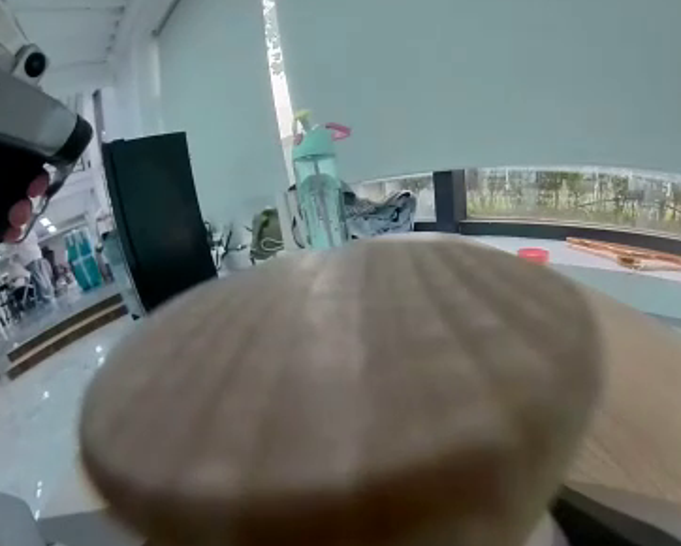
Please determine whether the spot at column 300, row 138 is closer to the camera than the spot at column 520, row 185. Yes.
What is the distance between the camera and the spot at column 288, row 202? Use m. About 1.26 m.
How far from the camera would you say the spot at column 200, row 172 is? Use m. About 2.33 m.
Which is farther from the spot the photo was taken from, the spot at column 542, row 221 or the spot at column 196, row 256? The spot at column 196, row 256.
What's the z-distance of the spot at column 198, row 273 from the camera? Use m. About 1.51 m.
